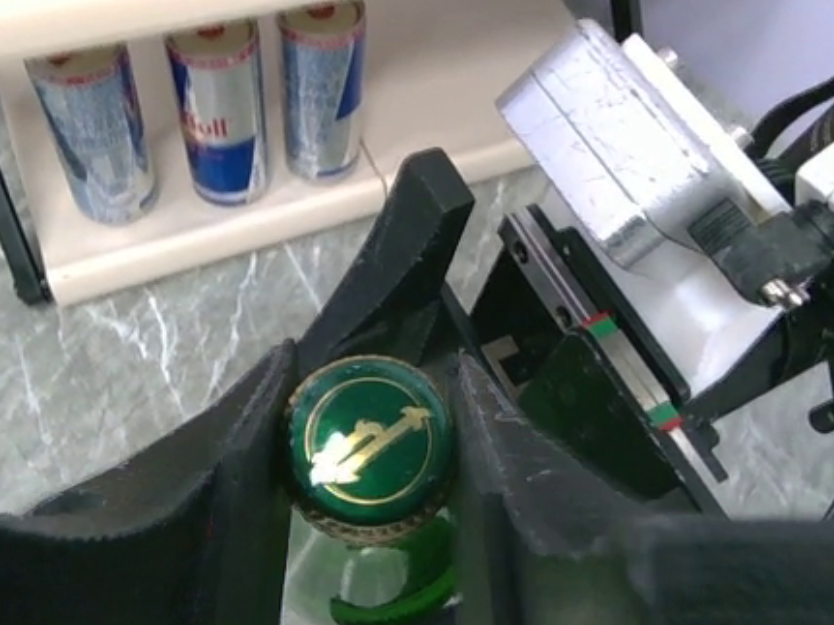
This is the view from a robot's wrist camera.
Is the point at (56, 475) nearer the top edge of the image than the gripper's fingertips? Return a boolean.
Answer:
false
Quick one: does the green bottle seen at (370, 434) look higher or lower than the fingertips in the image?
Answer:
lower
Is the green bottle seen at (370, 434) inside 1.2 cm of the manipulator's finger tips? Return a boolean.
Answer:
false
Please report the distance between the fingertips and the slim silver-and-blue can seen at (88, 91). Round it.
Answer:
around 32 cm
